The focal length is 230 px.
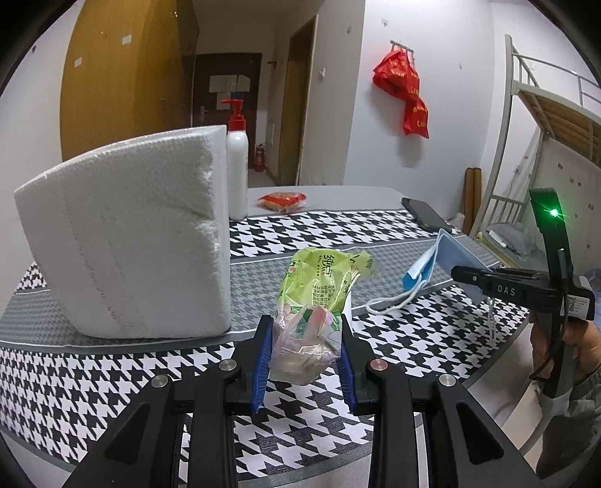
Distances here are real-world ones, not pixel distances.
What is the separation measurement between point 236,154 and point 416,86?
142.0 cm

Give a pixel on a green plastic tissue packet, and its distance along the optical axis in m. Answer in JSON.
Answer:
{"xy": [320, 289], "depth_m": 0.112}

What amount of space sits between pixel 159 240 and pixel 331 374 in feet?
0.525

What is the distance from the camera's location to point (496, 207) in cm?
122.3

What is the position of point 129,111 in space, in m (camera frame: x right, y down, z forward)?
(-0.952, -0.826, 0.799)

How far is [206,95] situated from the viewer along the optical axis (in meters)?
2.656

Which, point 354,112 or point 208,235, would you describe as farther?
point 354,112

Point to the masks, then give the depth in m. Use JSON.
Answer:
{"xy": [446, 255], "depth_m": 0.241}

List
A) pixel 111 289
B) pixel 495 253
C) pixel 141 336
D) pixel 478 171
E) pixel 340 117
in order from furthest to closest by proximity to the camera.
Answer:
pixel 478 171
pixel 340 117
pixel 495 253
pixel 141 336
pixel 111 289

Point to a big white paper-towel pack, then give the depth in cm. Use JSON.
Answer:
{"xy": [128, 243], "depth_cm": 11.7}

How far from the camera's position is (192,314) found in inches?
6.47

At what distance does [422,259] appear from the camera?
218 mm

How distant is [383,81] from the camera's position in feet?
3.240

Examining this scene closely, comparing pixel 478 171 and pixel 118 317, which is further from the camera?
pixel 478 171

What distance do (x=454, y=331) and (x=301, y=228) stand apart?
27.0cm

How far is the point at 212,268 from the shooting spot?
148 millimetres

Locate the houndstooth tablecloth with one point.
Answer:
(112, 379)

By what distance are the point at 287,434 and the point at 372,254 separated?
26.0 centimetres

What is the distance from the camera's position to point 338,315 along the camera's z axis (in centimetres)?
10.5

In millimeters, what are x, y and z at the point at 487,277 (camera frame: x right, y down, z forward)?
(165, 14, 158)

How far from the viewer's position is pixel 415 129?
47.90 inches
